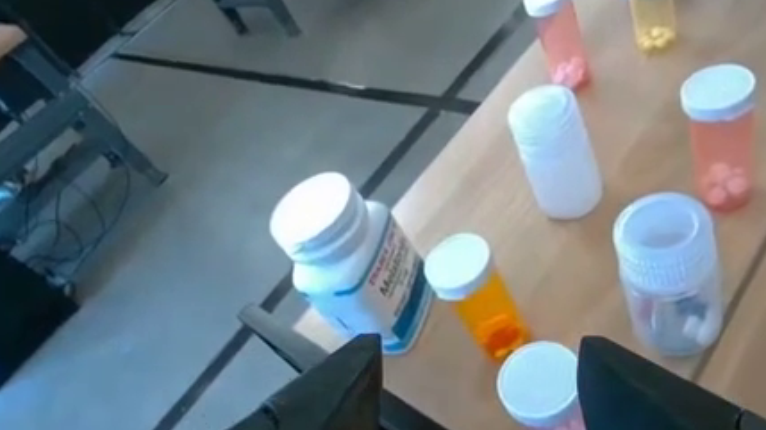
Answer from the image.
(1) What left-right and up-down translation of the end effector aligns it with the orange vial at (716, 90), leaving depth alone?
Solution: The move is 9.9 cm right and 4.2 cm up.
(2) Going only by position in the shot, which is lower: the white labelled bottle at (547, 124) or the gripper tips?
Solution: In the shot, the gripper tips appear lower than the white labelled bottle at (547, 124).
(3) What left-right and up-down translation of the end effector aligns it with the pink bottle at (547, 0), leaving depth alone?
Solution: The move is 4.9 cm right and 8.4 cm up.
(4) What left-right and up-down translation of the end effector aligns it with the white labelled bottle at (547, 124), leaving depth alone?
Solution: The move is 3.7 cm right and 2.6 cm up.
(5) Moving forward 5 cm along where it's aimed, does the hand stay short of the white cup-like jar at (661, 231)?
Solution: yep
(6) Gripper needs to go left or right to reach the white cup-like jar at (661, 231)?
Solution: I'm going with right.
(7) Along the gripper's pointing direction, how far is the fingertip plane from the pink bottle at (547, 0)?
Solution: 25.3 cm in the pointing direction.
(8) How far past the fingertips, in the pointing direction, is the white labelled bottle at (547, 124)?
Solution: 16.3 cm from the fingertips.
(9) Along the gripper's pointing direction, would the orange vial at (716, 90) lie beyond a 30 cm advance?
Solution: nope
